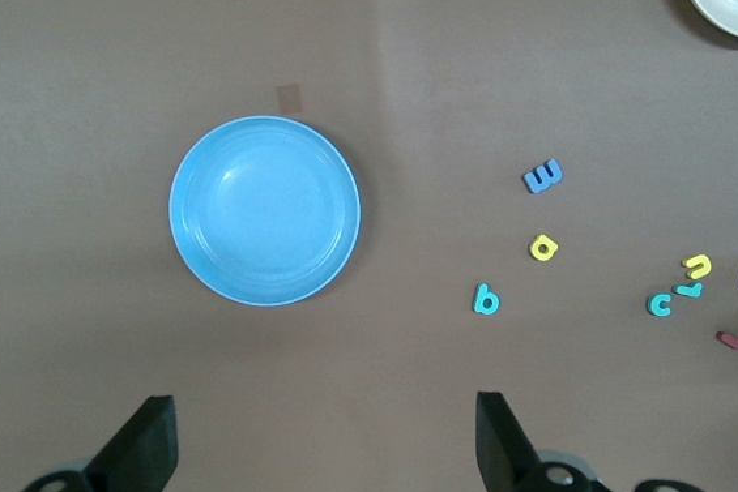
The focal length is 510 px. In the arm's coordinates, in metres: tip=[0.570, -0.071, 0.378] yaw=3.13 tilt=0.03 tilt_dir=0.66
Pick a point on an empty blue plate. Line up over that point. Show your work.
Empty blue plate: at (267, 210)
Spot straight below the gripper: (358, 235)
Error right in the image ≈ -0.098 m
Error up in the image ≈ 0.026 m
Image right, in the arm's axes = (cos(yaw), sin(yaw)) = (cos(3.13), sin(3.13)) = (-1.000, 0.012)
Image up, in the arm's axes = (-sin(yaw), cos(yaw)) = (-0.012, -1.000)
Move = error right · image right + error up · image up = -0.098 · (-1.000, 0.012) + 0.026 · (-0.012, -1.000) = (0.098, -0.027) m
Goal = tip + move = (0.570, -0.071) + (0.098, -0.027) = (0.668, -0.098) m
Distance to move = √(0.098² + (-0.027)²) = 0.102 m
Lined up to begin with (within 0.02 m)? 0.102 ≥ 0.02, so no
